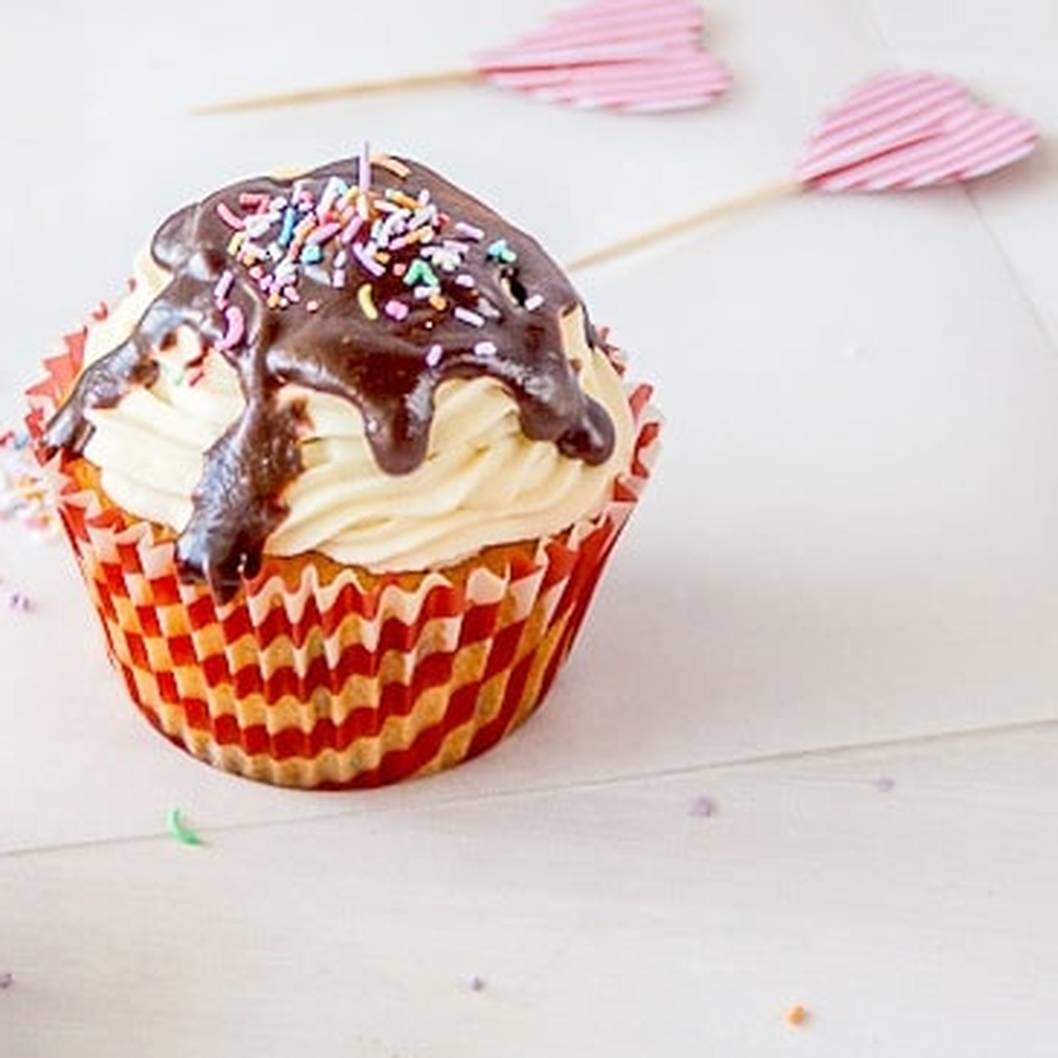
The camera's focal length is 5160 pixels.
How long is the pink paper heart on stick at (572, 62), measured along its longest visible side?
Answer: About 2.8 inches.
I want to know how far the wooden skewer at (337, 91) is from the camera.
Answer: About 28.0 inches.
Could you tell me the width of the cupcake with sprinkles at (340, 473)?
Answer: About 2.8 inches.
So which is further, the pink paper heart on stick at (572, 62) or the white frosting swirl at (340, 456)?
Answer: The pink paper heart on stick.
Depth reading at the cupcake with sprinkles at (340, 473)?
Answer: About 23.4 inches.
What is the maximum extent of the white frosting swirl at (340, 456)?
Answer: About 2.4 inches.
